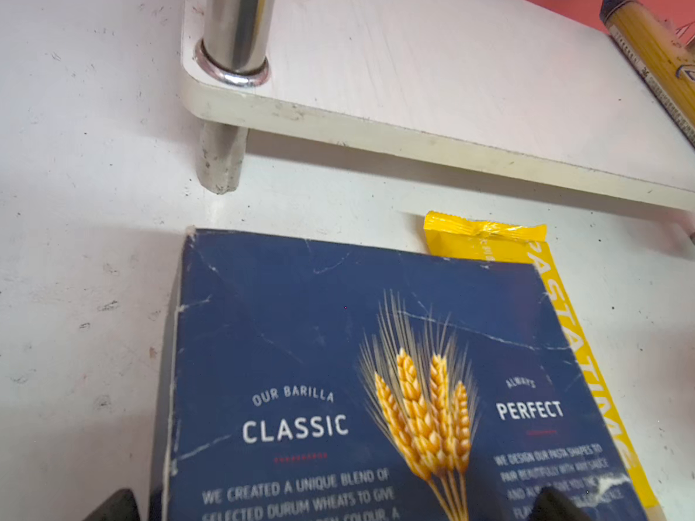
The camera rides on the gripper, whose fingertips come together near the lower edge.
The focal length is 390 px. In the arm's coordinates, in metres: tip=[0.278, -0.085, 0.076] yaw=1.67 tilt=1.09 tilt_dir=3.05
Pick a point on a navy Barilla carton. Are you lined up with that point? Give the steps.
Navy Barilla carton: at (380, 406)
Where the gripper would land if lowered straight down: (328, 517)
Offset right in the image ≈ 0.015 m
Offset up in the image ≈ 0.027 m
Image right, in the arm's axes = (cos(yaw), sin(yaw)) = (cos(1.67), sin(1.67)) = (-0.099, 0.995)
Image up, in the arm's axes = (-sin(yaw), cos(yaw)) = (-0.995, -0.099)
Move = offset right × image right + offset up × image up = 0.015 × (-0.099, 0.995) + 0.027 × (-0.995, -0.099) = (-0.028, 0.012) m
New position = tip + move = (0.278, -0.085) + (-0.028, 0.012) = (0.250, -0.073) m
Distance to move = √((-0.028)² + 0.012²) = 0.030 m
Lined up (within 0.02 m)? 0.030 ≥ 0.02, so no
